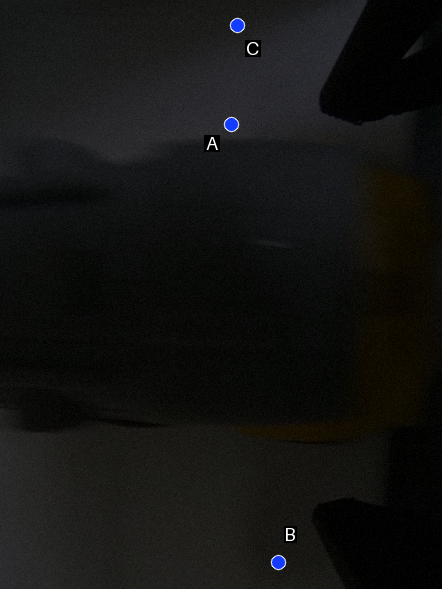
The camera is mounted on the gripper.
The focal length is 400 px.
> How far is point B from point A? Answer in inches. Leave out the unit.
5.2
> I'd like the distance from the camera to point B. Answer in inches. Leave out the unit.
4.3
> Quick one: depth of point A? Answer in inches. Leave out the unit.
5.0
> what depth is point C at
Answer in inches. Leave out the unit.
5.1
